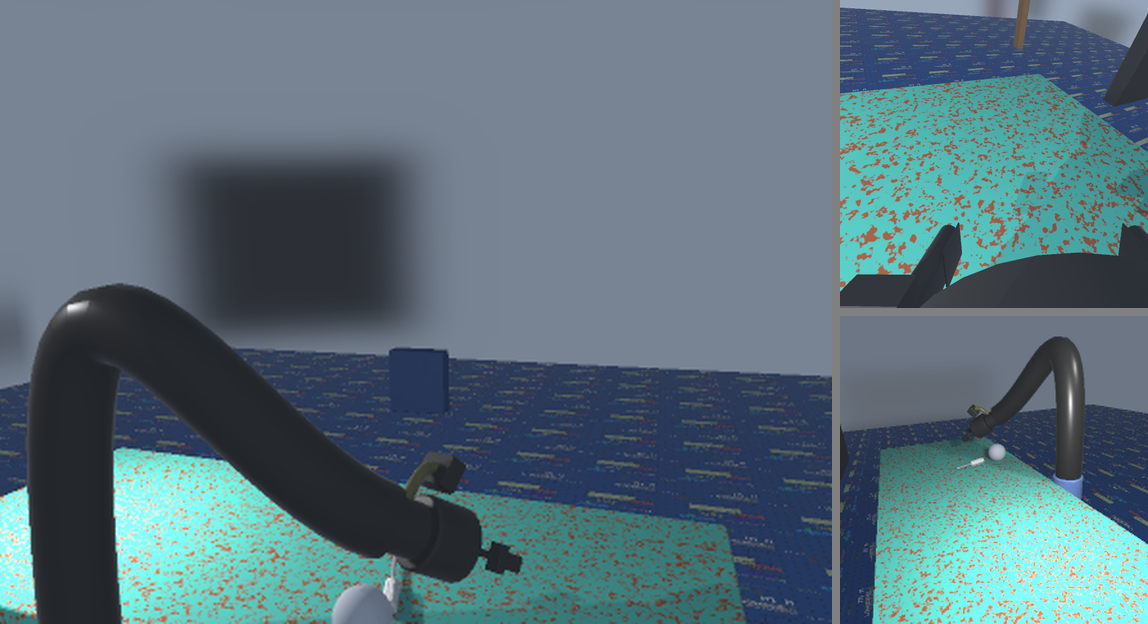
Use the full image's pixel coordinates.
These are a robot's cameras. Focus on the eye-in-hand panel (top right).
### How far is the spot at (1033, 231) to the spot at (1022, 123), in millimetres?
Approximately 175 mm.

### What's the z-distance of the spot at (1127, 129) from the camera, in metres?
1.516 m.

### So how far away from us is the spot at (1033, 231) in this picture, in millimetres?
Estimated at 179 mm.

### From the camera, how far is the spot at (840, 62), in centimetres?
Around 188.4 cm.

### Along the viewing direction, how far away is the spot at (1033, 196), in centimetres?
20.7 cm or so.

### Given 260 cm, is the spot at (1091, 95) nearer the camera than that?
yes

